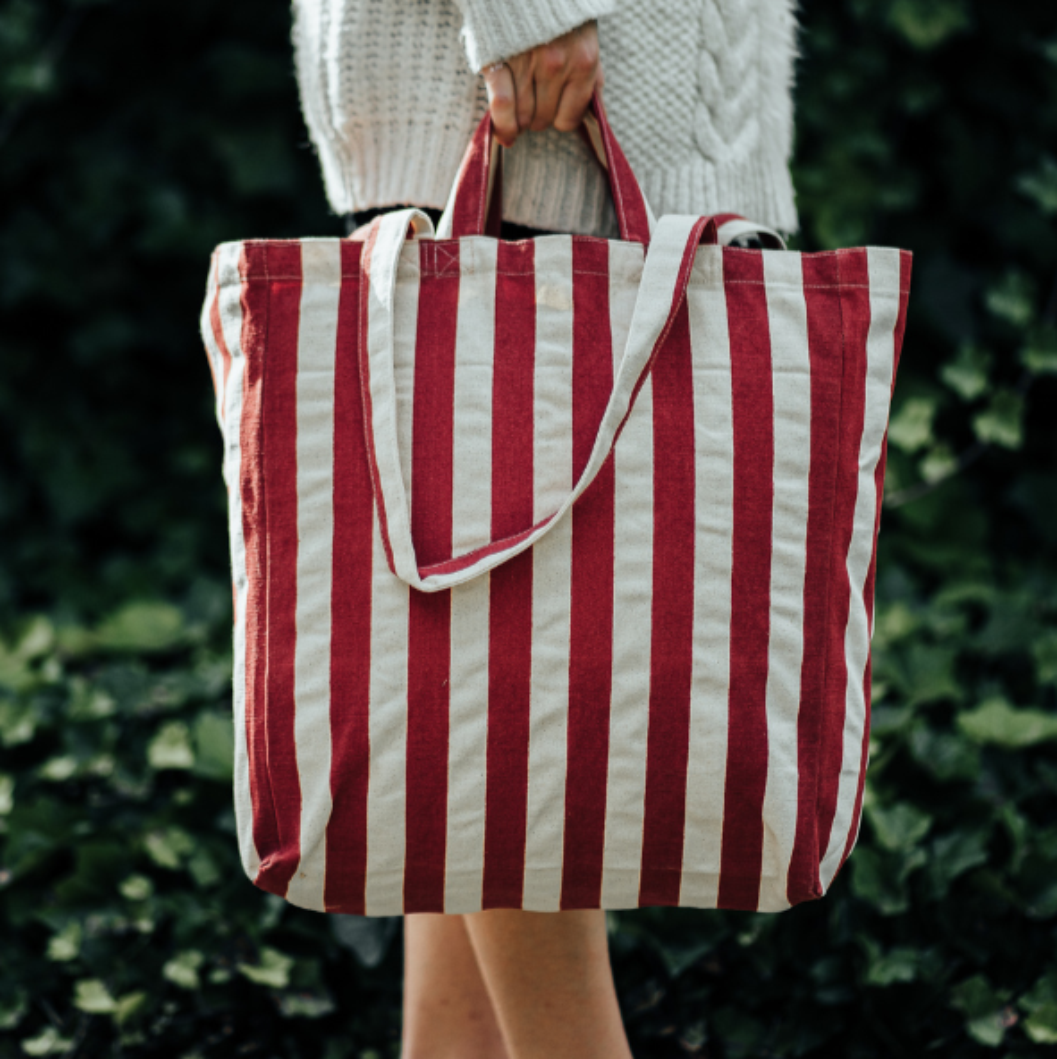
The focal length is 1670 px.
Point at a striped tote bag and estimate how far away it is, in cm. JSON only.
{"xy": [553, 553], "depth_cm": 104.4}
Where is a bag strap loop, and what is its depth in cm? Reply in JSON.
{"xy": [385, 392], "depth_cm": 104.5}
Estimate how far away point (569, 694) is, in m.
1.042
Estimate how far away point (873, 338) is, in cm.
107.6
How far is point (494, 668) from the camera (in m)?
1.043
